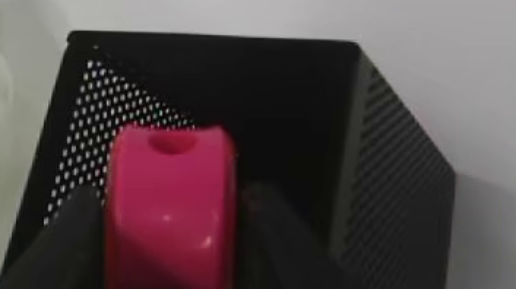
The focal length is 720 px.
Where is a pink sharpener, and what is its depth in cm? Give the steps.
Pixel: (173, 178)
Endpoints: (107, 264), (233, 264)
Span in the image = 233 - 107 = 126 px
Real span: about 1.8 cm
Depth = focal length * real span / span in the image = 720 * 1.8 / 126 = 10.3 cm
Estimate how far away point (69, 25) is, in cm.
32.3
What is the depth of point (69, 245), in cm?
9.6
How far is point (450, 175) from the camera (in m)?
0.213
